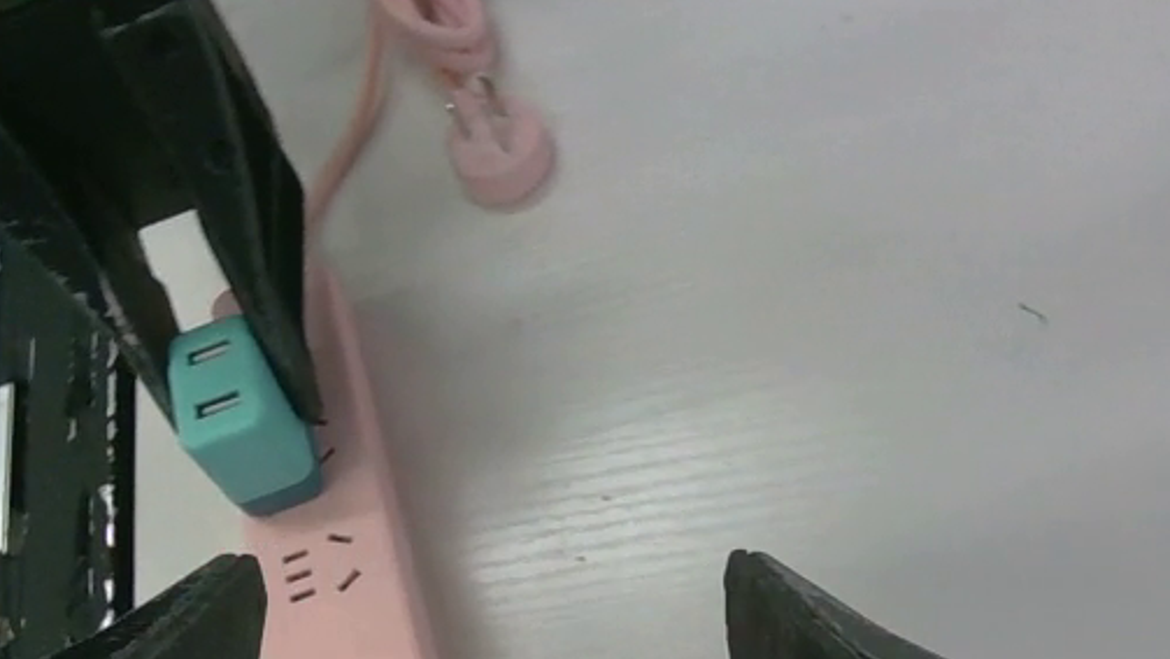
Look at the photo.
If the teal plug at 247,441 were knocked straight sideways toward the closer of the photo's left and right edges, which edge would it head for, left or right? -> Left
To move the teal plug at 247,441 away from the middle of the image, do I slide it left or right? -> Left
